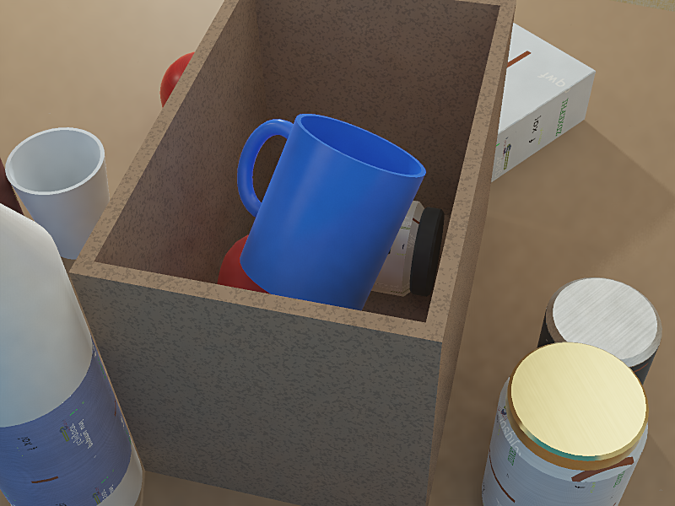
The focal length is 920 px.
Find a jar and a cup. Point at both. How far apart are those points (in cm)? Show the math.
Jar: pixel (566, 429), depth: about 51.6 cm
Cup: pixel (57, 171), depth: about 78.4 cm
Gap in the image plane: about 40.4 cm
Depth gap = 78.4 - 51.6 = 26.8 cm
Total distance = sqrt(gap in the image plane^2 + depth gap^2) = sqrt(40.4^2 + 26.8^2) = 48.5 cm
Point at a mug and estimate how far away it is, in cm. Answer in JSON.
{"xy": [325, 209], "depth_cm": 52.1}
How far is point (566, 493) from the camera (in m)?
0.529
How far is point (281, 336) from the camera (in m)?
0.483
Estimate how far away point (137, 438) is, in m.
0.617
